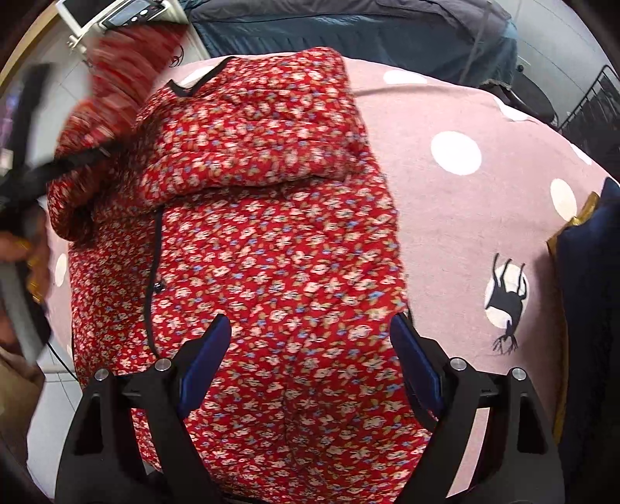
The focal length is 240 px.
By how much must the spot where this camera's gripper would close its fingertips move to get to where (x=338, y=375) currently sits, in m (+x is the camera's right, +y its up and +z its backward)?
(0.023, -0.060, -0.037)

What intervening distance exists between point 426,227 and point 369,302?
0.11 metres

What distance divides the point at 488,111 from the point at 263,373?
1.561ft

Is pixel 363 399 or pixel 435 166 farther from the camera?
pixel 435 166

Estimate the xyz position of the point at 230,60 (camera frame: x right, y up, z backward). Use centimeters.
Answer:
(-13.4, 33.3, -29.7)

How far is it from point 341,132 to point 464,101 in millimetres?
253

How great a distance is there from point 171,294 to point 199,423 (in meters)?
0.14

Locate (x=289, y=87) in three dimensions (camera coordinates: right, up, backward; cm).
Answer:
(-2.0, 17.7, -21.0)

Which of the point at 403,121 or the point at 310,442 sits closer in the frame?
the point at 310,442

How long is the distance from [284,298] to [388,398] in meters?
0.12

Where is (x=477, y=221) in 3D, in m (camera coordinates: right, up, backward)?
(0.187, 0.034, -0.213)

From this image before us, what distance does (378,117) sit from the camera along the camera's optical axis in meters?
0.26

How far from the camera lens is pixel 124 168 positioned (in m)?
0.25

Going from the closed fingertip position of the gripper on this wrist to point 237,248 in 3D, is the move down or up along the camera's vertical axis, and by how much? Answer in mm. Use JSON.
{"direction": "up", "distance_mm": 40}

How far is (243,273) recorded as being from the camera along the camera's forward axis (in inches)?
8.57

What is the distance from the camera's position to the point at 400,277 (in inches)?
7.59

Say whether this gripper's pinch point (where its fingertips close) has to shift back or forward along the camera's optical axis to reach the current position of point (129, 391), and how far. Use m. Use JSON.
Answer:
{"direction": "back", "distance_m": 0.074}

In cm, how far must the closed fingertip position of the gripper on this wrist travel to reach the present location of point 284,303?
7.9

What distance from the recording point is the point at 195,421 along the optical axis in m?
0.17

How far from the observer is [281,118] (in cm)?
21.7

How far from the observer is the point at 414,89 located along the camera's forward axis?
0.27m

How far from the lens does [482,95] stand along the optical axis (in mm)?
258

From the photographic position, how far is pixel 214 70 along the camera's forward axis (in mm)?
286

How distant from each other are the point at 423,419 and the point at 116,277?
37.3cm
